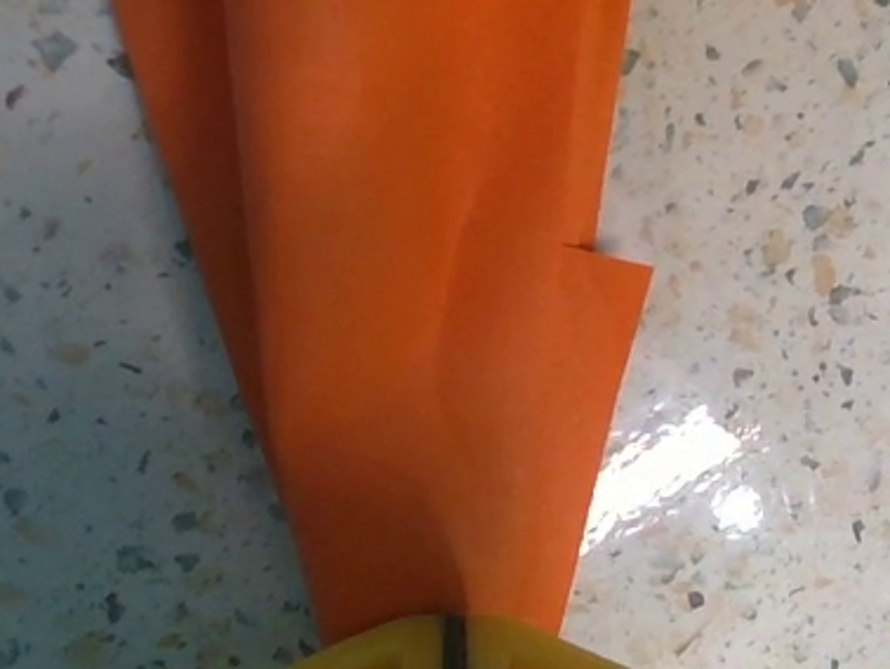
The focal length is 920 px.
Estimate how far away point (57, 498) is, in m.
0.084
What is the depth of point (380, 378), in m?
0.089
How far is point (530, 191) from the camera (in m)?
0.091
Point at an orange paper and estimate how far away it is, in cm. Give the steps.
Pixel: (373, 10)
Edges: (191, 230), (613, 96)
Span in pixels = sqrt((613 - 191)^2 + (230 - 96)^2) = 443 px
Physical span: about 4.3 cm
Distance from the camera = focal length * physical span / span in pixels = 920 * 4.3 / 443 = 8.9 cm
